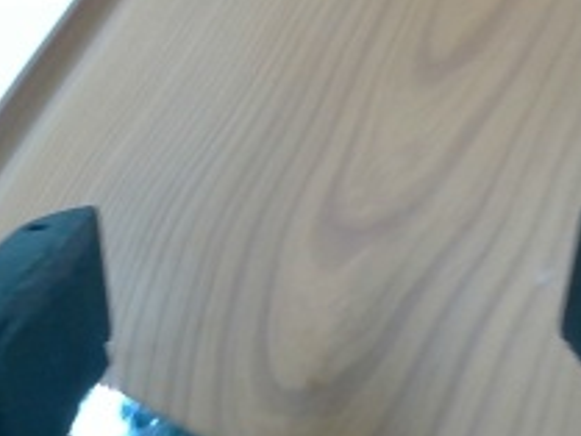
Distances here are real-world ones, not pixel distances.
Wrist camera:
distance from the point at <454, 376> to the point at <426, 70> is roughly 109 millimeters
A string stretched from the point at <337, 409> to the point at <465, 265> would measure 61 millimeters.
The picture puts the point at <426, 70> at a depth of 219 millimeters.
The camera is separated from the point at <257, 267> by 189 millimeters.
The point at <465, 265> sits 189 millimeters from the camera.
